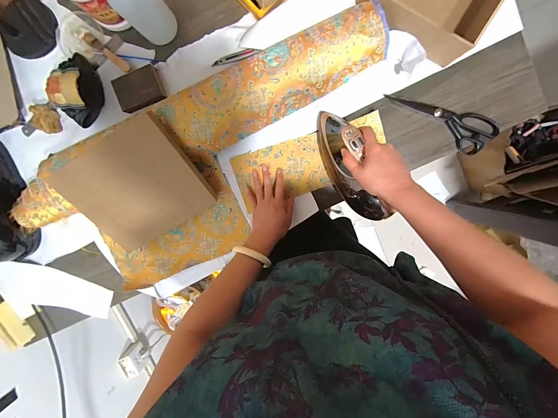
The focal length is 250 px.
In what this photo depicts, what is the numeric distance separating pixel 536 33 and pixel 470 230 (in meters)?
1.717

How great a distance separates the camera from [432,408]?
0.510 feet

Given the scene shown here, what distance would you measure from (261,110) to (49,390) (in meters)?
0.883

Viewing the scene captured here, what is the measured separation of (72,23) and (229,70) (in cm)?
39.4

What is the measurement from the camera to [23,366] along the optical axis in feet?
2.049

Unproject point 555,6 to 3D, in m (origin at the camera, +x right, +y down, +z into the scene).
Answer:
(1.331, -0.977, 1.220)

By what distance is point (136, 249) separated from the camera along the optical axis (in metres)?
0.629

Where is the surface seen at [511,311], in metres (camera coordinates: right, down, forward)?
(0.264, 0.117, 0.289)

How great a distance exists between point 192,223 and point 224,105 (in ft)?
0.948

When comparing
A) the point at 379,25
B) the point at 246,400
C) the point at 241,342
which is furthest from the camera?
the point at 379,25

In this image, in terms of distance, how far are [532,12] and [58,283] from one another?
226.9 cm

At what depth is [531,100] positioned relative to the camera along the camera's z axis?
1.761 ft

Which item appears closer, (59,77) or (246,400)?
(246,400)

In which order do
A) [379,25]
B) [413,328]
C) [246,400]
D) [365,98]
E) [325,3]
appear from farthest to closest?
[365,98] > [325,3] > [379,25] > [413,328] > [246,400]

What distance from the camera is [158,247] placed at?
636mm

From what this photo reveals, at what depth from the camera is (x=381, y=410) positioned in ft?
0.524

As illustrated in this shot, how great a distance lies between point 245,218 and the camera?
24.10 inches

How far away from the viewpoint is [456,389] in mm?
157

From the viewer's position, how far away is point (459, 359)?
0.171 meters

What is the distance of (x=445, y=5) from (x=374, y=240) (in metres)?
1.003

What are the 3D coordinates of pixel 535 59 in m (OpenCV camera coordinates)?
(1.372, -0.798, 1.356)

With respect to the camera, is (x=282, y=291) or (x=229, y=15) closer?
(x=282, y=291)

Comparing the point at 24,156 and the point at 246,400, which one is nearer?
the point at 246,400
